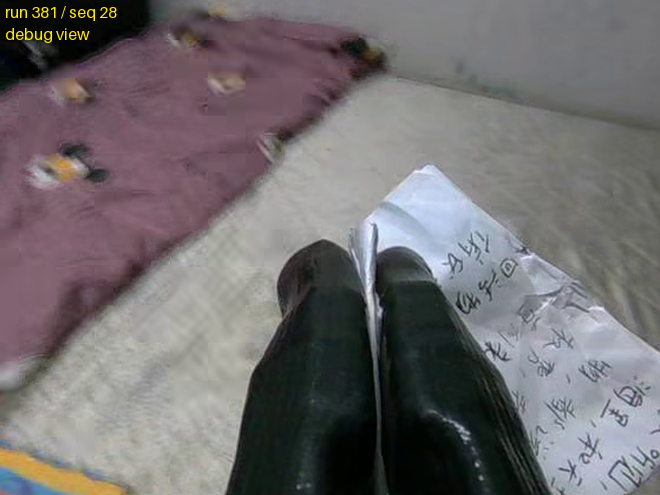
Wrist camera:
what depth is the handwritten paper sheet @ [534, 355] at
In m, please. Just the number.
0.12
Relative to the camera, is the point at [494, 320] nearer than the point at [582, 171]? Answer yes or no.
Yes
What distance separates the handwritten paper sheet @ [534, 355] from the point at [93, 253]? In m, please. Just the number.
0.58
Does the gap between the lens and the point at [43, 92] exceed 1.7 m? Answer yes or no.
No
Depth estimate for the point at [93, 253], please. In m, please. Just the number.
0.59
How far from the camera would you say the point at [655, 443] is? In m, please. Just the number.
0.11
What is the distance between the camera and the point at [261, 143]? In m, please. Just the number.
0.87
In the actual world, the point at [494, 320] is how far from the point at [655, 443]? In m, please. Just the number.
0.04
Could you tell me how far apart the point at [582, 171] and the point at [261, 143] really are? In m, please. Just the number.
0.62
